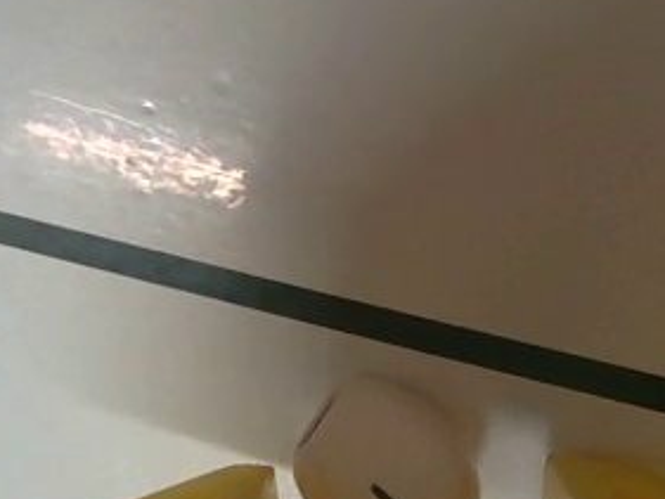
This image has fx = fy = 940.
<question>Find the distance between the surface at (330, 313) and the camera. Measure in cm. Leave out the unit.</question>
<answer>9.3</answer>
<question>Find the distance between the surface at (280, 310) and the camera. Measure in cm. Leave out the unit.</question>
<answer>9.4</answer>
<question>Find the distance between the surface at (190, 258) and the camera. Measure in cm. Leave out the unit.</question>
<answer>9.4</answer>
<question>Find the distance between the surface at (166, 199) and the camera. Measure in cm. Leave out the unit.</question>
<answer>9.1</answer>
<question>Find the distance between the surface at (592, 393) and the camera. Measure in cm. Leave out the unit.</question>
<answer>8.9</answer>
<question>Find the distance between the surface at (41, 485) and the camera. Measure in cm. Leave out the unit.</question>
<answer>11.7</answer>
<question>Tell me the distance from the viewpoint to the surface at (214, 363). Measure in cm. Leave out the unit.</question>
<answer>10.0</answer>
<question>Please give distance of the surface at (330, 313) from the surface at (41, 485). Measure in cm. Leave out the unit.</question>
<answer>4.8</answer>
